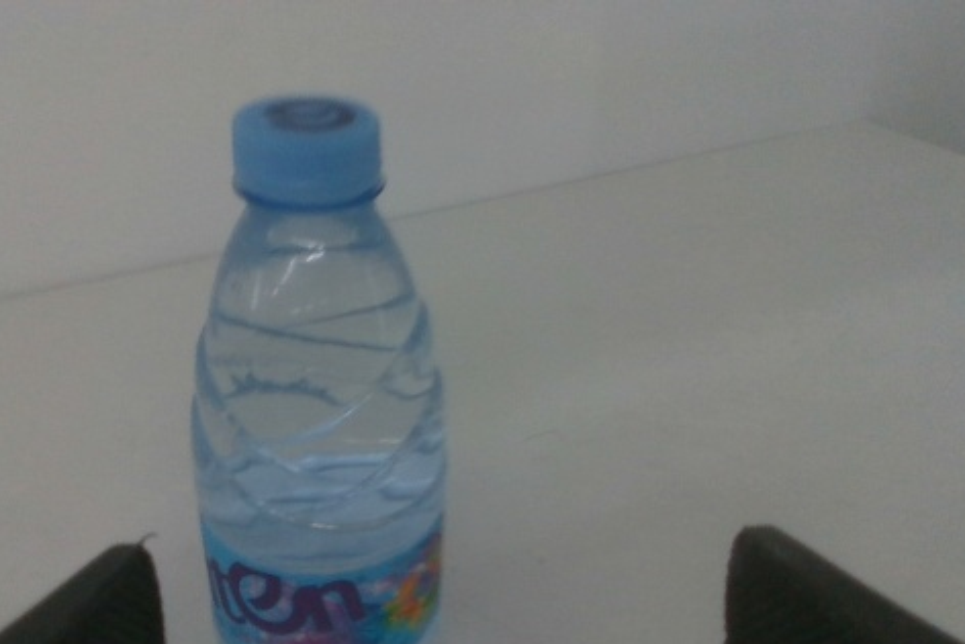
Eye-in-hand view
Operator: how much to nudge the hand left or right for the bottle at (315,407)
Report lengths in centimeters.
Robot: 2.5 cm to the left
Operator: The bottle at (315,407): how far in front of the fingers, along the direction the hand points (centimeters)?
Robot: 8.4 cm
